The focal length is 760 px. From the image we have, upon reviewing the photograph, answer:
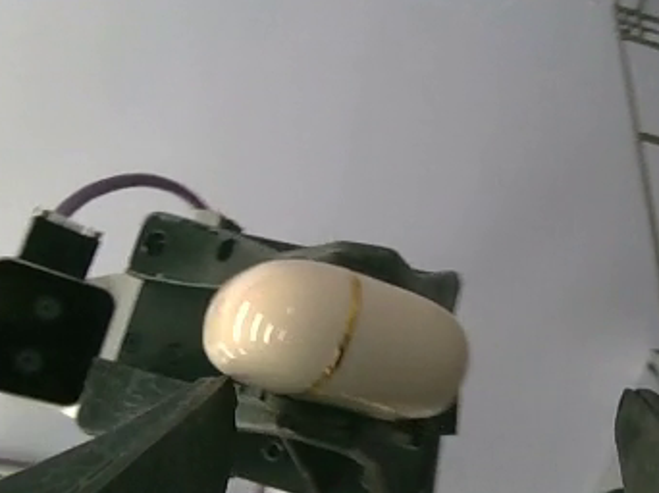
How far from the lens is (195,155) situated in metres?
0.71

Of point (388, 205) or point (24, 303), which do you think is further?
point (388, 205)

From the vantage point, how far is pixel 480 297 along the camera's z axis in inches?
28.21

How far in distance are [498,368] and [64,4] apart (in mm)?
504

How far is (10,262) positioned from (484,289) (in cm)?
52.2

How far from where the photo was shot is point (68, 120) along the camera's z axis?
2.325ft

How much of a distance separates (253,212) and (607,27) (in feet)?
1.15

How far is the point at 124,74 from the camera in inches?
27.14

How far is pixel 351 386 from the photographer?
4.82 inches

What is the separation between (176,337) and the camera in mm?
240

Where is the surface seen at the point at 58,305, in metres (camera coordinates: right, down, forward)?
(-0.088, 0.020, 0.261)

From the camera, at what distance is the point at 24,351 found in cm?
25.5

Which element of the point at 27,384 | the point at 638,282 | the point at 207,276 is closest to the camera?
the point at 207,276

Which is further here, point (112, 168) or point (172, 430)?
point (112, 168)

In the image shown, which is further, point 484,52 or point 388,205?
point 388,205

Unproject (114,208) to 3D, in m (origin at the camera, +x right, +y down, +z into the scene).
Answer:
(-0.194, -0.033, 0.732)

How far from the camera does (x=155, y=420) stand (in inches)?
4.83

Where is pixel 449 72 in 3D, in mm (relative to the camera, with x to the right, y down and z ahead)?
(105, -149, 655)

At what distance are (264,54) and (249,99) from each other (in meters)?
0.04

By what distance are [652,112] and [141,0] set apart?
0.44 meters

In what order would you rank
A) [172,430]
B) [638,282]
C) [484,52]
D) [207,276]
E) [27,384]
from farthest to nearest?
[638,282] → [484,52] → [27,384] → [207,276] → [172,430]

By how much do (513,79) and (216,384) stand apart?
0.56m

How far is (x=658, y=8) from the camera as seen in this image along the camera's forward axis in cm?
61.1
